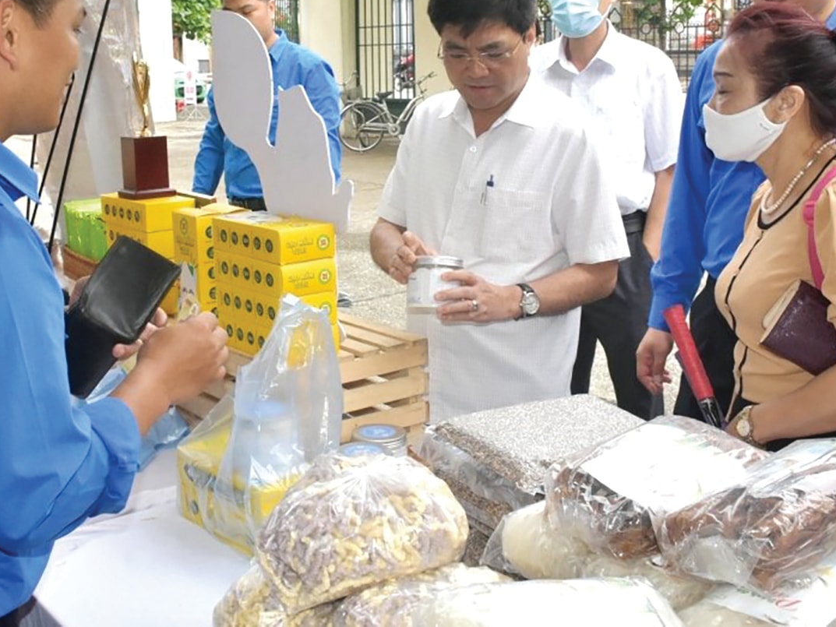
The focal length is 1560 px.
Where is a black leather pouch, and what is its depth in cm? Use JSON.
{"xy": [114, 310], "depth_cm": 215.9}
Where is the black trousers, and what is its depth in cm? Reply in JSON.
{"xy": [619, 328], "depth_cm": 361.2}
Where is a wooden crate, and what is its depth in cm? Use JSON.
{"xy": [362, 378], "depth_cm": 243.2}
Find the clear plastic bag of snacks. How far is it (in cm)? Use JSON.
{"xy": [788, 514], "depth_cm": 159.4}
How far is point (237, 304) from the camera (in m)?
2.46
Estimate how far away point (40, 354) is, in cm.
178.5
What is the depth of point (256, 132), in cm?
262.5
